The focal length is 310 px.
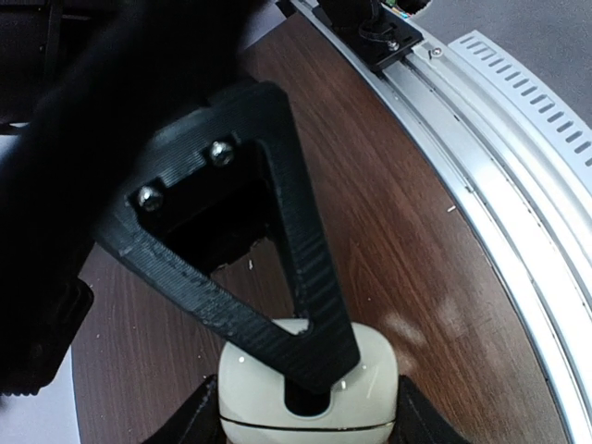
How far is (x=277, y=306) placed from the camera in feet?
0.856

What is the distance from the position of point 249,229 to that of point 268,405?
0.213 ft

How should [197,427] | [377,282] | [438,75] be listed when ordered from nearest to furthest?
[197,427] < [377,282] < [438,75]

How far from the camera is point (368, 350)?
0.078 m

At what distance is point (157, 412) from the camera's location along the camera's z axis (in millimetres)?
300

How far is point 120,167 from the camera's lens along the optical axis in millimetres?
66

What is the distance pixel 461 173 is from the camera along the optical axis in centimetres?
21.0

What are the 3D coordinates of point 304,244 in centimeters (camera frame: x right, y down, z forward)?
(0.0, 0.3, 7.7)

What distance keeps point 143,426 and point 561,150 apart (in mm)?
515

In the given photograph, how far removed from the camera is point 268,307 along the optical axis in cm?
26.5

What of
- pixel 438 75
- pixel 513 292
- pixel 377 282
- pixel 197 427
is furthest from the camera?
pixel 438 75

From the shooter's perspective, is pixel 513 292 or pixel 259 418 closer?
pixel 259 418

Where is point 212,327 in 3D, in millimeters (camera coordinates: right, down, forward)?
(-21, 22, 68)

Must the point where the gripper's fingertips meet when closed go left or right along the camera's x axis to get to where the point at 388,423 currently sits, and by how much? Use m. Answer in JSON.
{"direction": "right", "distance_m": 0.023}

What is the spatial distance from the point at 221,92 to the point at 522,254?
0.649 feet

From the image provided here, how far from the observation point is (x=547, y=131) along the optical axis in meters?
0.177

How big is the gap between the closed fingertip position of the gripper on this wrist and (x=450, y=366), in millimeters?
130

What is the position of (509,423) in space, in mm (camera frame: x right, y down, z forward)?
(129, 120, 140)

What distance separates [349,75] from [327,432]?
325 mm

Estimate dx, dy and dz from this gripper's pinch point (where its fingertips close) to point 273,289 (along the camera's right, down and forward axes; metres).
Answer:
(-0.028, -0.003, 0.175)

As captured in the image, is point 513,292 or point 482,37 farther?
point 482,37

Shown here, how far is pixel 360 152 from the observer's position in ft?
0.870

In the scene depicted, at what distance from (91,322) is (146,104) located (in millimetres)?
554

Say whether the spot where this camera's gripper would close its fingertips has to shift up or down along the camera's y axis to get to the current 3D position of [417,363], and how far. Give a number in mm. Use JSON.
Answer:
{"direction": "down", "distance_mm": 35}

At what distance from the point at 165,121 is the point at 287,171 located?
0.035 metres

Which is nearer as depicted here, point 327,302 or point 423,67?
point 327,302

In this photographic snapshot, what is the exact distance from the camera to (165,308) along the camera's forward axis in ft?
1.126
